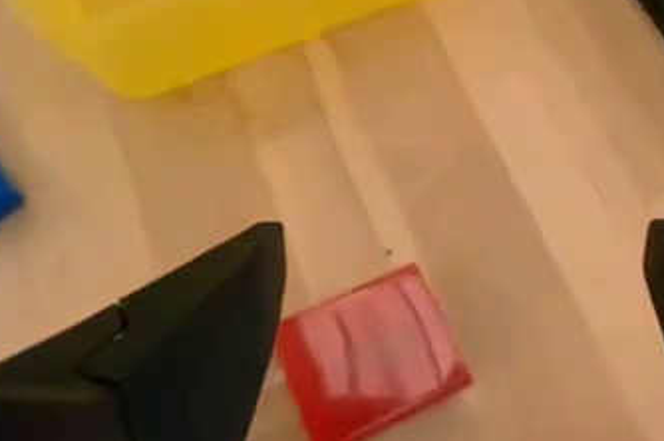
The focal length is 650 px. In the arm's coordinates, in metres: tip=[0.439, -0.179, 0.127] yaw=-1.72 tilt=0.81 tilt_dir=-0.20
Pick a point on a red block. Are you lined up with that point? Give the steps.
Red block: at (370, 358)
Going straight down, the gripper lands at: (426, 347)
Gap right in the picture ≈ -0.018 m
Gap up in the picture ≈ -0.004 m
Picture right, in the arm's axes = (cos(yaw), sin(yaw)) = (cos(-1.72), sin(-1.72)) = (-0.149, -0.989)
Picture up, in the arm's axes = (-sin(yaw), cos(yaw)) = (0.989, -0.149)
Move = gap right · picture right + gap up · picture up = -0.018 · (-0.149, -0.989) + (-0.004) · (0.989, -0.149) = (-0.001, 0.018) m
Goal = tip + move = (0.439, -0.179) + (-0.001, 0.018) = (0.438, -0.161) m
Distance to move = √((-0.001)² + 0.018²) = 0.018 m
Lined up (within 0.02 m)? 0.018 < 0.02, so yes
